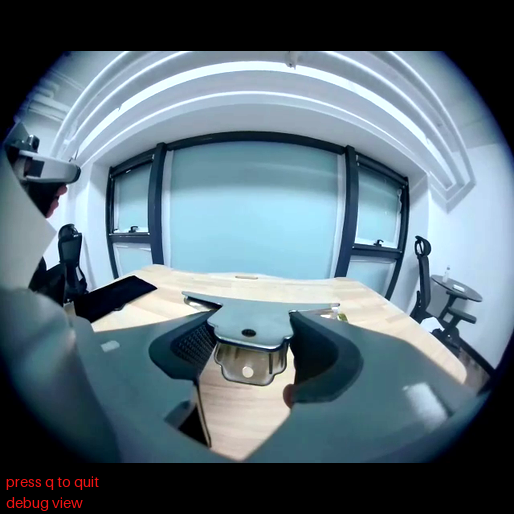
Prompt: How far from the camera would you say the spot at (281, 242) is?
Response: approx. 953 millimeters

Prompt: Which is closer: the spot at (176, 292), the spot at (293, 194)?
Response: the spot at (176, 292)

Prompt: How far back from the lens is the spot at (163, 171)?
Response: approx. 816 millimeters

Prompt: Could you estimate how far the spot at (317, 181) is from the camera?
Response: approx. 832 millimeters

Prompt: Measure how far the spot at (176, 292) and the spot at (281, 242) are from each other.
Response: approx. 781 millimeters

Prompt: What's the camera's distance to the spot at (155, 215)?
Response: approx. 857 millimeters

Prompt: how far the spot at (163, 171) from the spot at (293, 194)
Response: approx. 1154 millimeters

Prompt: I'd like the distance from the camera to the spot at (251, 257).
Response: approx. 987 millimeters

